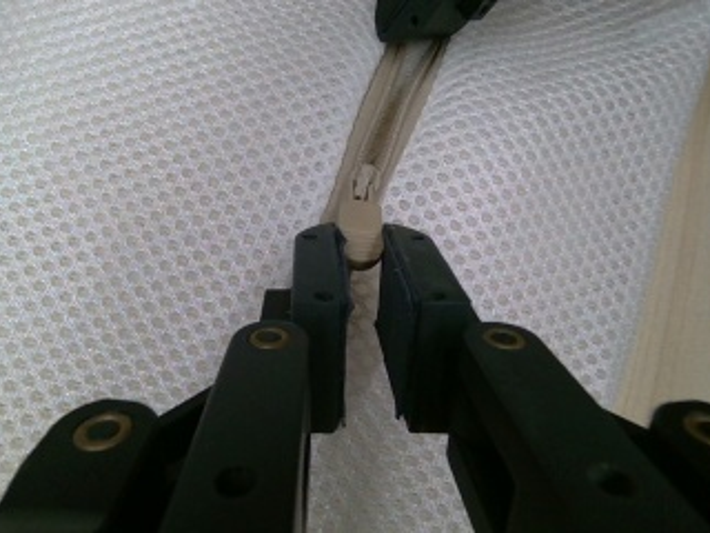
### Looking at this photo, what's the depth of the surface at (491, 205) in millimetres?
133 mm

### I'd like the distance from the camera to the surface at (582, 223). Answer in millimetres.
137 mm

### which one closer to camera, the surface at (500, 147) or the surface at (9, 420)?
the surface at (9, 420)

### Identify whichever of the surface at (560, 87) and the surface at (92, 340) lies farther from the camera.
the surface at (560, 87)

### The surface at (560, 87) to the surface at (92, 340), how far in millimetres?
146 mm

### Give me the direct distance from the surface at (469, 121) to the surface at (9, 420). Answer in millimetres.
141 mm

### What is the direct line distance between the surface at (500, 147) and the surface at (582, 223) in millimetres?
31 mm

